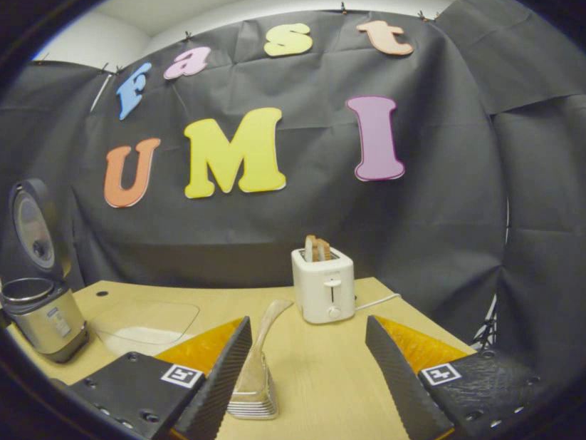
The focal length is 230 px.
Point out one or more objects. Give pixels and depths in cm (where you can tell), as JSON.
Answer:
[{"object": "table", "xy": [320, 384], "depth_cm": 27.6}, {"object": "white toaster", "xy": [322, 286], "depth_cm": 48.3}, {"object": "cooker", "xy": [42, 309]}, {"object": "wire chopstick holder", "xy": [253, 398]}, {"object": "wooden spoon", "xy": [263, 338]}, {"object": "clear shallow tray", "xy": [144, 322]}]

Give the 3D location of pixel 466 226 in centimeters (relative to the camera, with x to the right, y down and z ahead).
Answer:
(53.6, 1.2, 58.7)

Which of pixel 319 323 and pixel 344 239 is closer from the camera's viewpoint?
pixel 319 323

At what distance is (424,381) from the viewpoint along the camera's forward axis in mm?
56

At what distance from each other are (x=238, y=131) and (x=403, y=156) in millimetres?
524

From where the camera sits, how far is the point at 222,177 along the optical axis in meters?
0.728

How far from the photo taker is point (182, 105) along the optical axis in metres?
0.762

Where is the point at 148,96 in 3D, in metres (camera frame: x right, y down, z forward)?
(-0.680, -0.669, 0.797)

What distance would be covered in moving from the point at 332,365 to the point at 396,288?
0.452 meters

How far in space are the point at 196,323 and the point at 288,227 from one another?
0.407 metres

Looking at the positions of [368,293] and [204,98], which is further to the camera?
[204,98]

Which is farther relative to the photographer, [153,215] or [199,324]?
[153,215]

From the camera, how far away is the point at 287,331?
1.514 ft

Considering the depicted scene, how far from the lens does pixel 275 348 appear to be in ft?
1.305

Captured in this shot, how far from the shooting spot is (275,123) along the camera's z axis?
691 millimetres

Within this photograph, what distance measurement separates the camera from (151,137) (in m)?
0.791

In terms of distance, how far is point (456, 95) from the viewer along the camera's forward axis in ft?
1.775

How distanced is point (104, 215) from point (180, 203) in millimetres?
468
